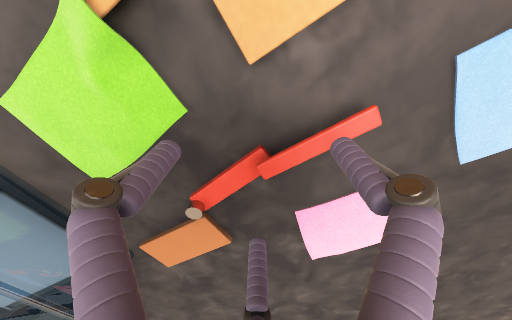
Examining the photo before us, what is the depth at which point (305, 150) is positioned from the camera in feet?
0.47

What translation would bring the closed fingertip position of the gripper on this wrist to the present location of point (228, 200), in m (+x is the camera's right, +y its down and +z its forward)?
(-0.028, 0.024, 0.068)

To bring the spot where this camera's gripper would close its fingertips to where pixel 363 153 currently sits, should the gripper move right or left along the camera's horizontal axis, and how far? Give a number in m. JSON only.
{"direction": "right", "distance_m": 0.051}

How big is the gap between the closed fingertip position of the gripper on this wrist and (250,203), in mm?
75

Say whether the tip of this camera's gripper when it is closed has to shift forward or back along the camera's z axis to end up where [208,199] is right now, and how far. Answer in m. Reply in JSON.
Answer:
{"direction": "forward", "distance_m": 0.057}

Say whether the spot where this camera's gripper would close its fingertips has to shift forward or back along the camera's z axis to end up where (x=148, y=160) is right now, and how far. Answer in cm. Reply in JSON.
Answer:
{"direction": "back", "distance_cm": 3.8}

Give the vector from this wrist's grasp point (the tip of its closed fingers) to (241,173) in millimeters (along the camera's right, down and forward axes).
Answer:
(-13, -5, 41)

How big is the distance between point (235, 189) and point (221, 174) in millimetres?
20

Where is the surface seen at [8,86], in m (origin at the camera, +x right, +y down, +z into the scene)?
(-0.181, -0.054, 0.140)

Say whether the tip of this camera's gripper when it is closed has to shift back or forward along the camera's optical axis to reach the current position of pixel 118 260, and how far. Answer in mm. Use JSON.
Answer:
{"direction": "back", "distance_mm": 74}

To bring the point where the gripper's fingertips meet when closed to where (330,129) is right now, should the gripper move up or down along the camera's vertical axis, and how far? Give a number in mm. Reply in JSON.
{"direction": "up", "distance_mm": 39}

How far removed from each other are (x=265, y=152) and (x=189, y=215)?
95mm

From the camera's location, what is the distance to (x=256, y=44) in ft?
0.38

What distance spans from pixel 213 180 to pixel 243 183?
28mm

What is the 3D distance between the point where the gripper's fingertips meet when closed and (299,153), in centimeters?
4.2

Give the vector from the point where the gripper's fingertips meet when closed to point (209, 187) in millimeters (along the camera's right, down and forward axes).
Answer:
(-43, 8, 49)

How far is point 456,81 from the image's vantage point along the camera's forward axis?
0.14 m

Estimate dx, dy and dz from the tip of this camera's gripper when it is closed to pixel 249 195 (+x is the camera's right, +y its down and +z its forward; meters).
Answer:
(-0.007, 0.018, 0.064)

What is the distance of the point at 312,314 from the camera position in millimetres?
333

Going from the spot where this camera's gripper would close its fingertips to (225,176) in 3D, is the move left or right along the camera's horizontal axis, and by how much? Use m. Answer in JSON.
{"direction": "left", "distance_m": 0.027}
